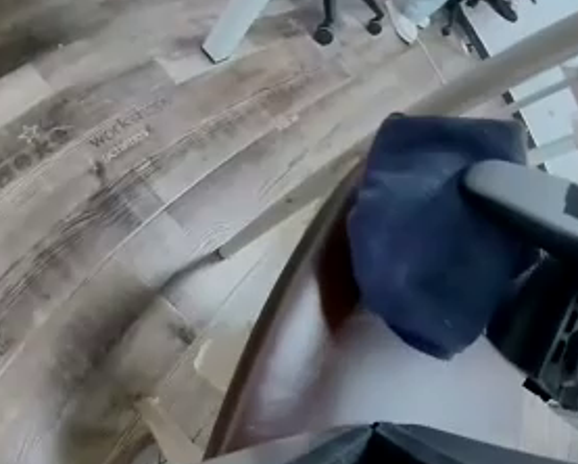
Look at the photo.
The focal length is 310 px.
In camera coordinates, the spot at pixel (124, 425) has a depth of 437 millimeters.
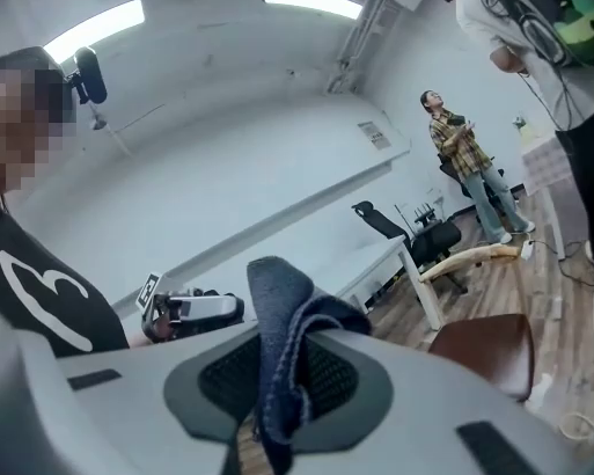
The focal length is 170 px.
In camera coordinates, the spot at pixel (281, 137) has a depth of 2014 millimeters.
